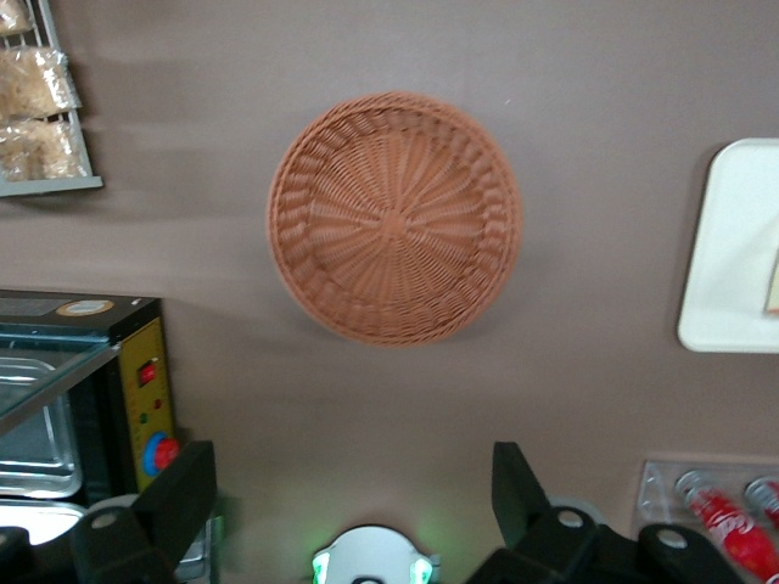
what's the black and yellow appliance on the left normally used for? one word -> cooking
Does the basket at [394, 220] fit in 20 cm of space side to side? -> no
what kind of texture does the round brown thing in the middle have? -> woven, wicker-like
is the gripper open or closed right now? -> the gripper is open.
